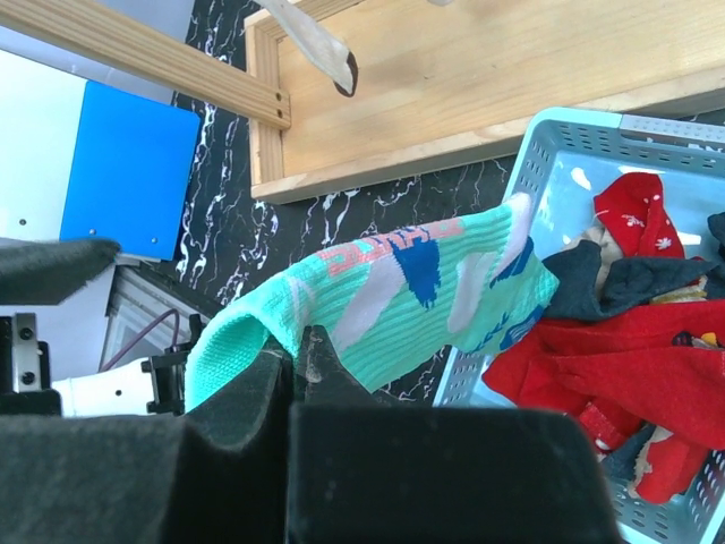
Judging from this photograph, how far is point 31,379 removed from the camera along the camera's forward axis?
202 millimetres

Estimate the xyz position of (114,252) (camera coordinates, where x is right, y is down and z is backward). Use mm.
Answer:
(-90, -7, -172)

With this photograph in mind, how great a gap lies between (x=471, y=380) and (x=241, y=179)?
1.358ft

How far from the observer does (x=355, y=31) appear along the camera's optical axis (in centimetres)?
59.2

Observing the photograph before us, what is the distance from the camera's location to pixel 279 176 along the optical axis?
2.060ft

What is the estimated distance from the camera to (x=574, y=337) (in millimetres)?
393

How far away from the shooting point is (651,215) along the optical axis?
1.325 ft

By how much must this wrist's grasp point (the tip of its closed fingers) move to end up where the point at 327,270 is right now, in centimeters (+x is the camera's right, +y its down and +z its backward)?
(0.9, -2.0, 0.4)

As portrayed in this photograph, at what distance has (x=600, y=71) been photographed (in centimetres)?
46.2

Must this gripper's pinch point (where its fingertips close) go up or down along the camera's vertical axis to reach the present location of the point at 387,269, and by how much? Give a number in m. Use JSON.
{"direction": "up", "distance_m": 0.020}

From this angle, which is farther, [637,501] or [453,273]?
[637,501]

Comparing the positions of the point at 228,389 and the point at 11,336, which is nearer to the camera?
the point at 228,389

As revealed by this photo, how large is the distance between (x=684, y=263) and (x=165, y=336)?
0.676 meters

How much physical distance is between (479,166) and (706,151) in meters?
0.193

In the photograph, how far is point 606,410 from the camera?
405mm

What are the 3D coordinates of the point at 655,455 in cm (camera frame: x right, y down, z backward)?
(21.2, 13.3, -36.9)

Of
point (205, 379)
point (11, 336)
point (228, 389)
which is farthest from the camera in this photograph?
point (11, 336)

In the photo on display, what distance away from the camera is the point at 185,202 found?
74.6 cm

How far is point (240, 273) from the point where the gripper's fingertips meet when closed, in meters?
0.556

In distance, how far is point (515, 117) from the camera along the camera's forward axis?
0.497 m

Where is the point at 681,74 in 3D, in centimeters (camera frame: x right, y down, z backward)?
(26.6, -16.6, -43.2)

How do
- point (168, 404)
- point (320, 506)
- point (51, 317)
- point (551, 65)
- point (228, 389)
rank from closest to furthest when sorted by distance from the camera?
1. point (320, 506)
2. point (228, 389)
3. point (551, 65)
4. point (168, 404)
5. point (51, 317)

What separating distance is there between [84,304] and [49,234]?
17.4 centimetres

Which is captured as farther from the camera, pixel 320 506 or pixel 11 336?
pixel 11 336

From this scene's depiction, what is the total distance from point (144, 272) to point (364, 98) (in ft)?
1.539

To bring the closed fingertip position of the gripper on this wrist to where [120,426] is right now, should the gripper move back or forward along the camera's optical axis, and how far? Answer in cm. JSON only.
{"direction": "back", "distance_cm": 11.6}

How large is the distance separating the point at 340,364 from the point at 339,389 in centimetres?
1.5
